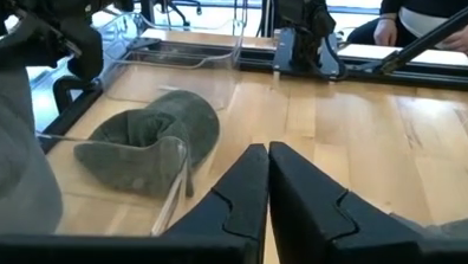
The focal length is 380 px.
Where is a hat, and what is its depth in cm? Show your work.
Location: (180, 116)
Endpoints: (106, 184), (201, 98)
Span in the image = sqrt((201 - 106)**2 + (184 - 98)**2) = 128 px
Actual span ~ 19.3 cm
Distance from the camera = focal length * actual span / span in the image = 380 * 19.3 / 128 = 57.3 cm
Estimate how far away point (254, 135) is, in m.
0.604
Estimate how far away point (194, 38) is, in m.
0.889
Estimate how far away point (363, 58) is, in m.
0.782
